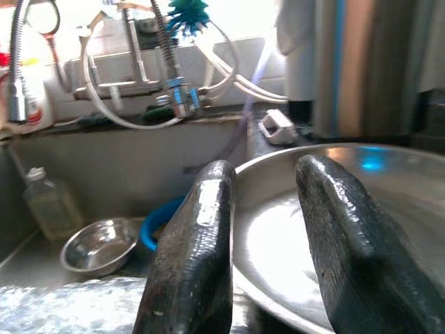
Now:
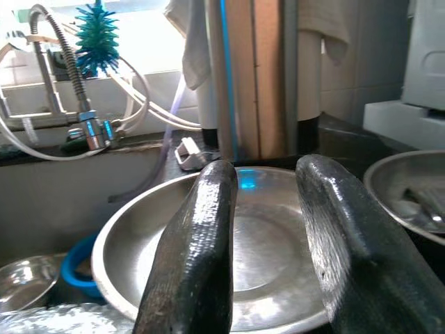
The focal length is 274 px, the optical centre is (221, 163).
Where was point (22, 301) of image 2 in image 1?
[107, 257]
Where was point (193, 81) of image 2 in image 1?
[286, 45]
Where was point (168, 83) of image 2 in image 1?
[252, 50]
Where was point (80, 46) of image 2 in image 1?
[173, 8]
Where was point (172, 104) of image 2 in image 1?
[253, 74]
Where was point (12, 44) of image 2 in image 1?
[104, 11]
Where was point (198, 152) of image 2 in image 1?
[289, 125]
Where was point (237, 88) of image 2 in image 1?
[346, 52]
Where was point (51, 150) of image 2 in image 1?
[134, 119]
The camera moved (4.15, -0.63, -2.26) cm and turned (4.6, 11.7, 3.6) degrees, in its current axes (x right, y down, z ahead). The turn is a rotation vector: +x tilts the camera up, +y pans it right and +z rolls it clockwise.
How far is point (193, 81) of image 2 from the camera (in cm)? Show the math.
Same point in image 1: (286, 45)
Lens distortion: small
Corrected for the turn = (286, 45) rotated by (-4.6, -11.7, -3.6) degrees = (221, 71)
Shift in x = 221 − 193 = 28 px
Pixels from centre = 221 − 221 = 0 px
Depth = (focal length × move right − pixels from centre × move ahead) ÷ shift = (274 × 4.15 − 0 × (-2.26)) ÷ 28 = (1137.1 − 0) ÷ 28 = 1137.1 ÷ 28 = 40.6 cm
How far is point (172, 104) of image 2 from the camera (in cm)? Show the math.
Same point in image 1: (253, 74)
Lens distortion: small
Corrected for the turn = (253, 74) rotated by (-4.6, -11.7, -3.6) degrees = (192, 98)
Shift in x = 192 − 172 = 20 px
Pixels from centre = 192 − 221 = -29 px
Depth = (focal length × move right − pixels from centre × move ahead) ÷ shift = (274 × 4.15 − (-29) × (-2.26)) ÷ 20 = (1137.1 − 65.54) ÷ 20 = 1071.56 ÷ 20 = 53.6 cm
